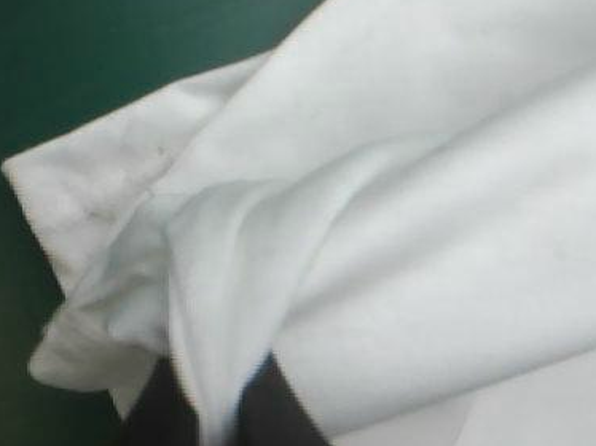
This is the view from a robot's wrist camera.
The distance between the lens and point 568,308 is 7.1 in.
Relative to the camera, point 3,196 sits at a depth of 7.8 in.
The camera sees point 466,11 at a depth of 7.7 in.
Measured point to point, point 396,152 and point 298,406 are 3.9 in apart.
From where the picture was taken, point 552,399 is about 8.1 in away.
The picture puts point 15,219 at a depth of 7.9 in.
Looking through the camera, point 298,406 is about 3.8 in away.
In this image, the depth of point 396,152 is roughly 7.3 in.
